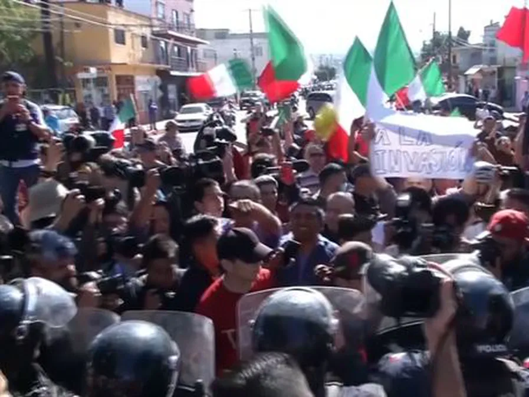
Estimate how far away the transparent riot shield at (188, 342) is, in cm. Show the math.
Opposite edges: (135, 310), (208, 388)
Actual span: about 38.6 cm
Span in pixels = sqrt((208 - 135)^2 + (388 - 310)^2) = 107 px
Focal length: about 930 px
Depth = focal length * actual span / span in pixels = 930 * 38.6 / 107 = 335.5 cm
